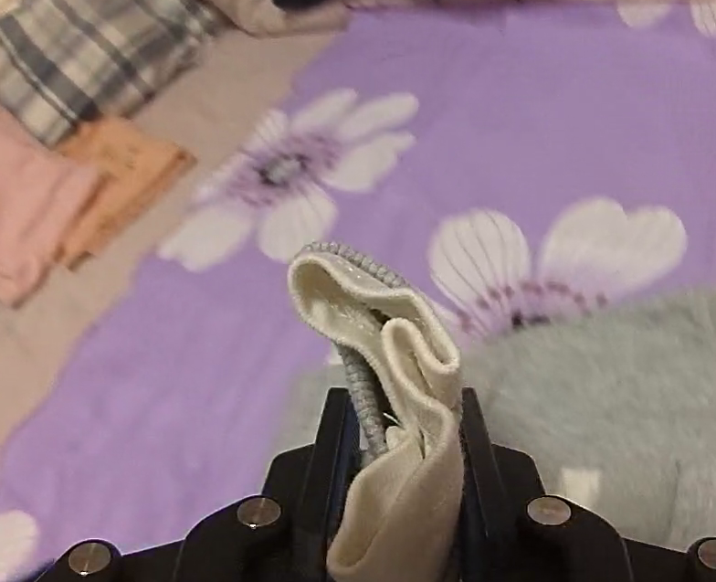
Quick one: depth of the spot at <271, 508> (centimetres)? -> 8.1 centimetres.
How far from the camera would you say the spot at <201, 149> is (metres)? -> 0.603 metres.
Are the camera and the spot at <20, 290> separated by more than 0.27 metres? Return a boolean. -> True
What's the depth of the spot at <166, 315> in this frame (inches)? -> 17.2 inches.
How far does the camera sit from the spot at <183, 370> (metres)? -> 0.391 metres.
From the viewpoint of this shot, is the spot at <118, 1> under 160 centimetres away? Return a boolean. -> True
